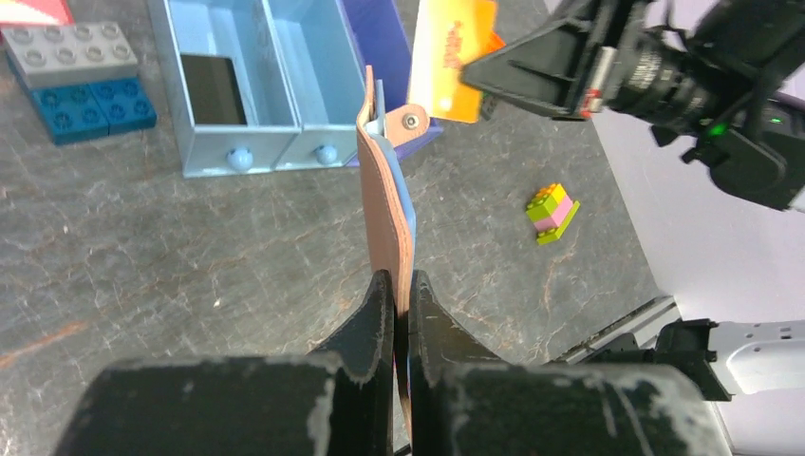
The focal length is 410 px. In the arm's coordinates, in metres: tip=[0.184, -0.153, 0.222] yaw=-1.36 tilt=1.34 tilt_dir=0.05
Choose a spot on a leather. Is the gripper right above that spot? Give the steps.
Leather: at (389, 237)
Spot straight below the gripper: (248, 345)
Offset right in the picture ~ -0.021 m, ignoring height (the point only appears right of the landing spot because of the viewpoint)
Offset up in the picture ~ 0.004 m
Picture right, in the arm's axes = (cos(yaw), sin(yaw)) = (cos(-1.36), sin(-1.36)) = (0.209, -0.978)
Picture up, in the arm's axes = (-sin(yaw), cos(yaw)) = (0.978, 0.209)
Move = offset right * picture right + offset up * picture up = -0.021 * (0.209, -0.978) + 0.004 * (0.978, 0.209) = (0.000, 0.021) m
Goal = tip + move = (0.184, -0.153) + (0.000, 0.021) = (0.184, -0.132) m
Length of the move = sqrt(0.000**2 + 0.021**2) = 0.021 m
Lined up (within 0.02 m)? 0.021 >= 0.02, so no
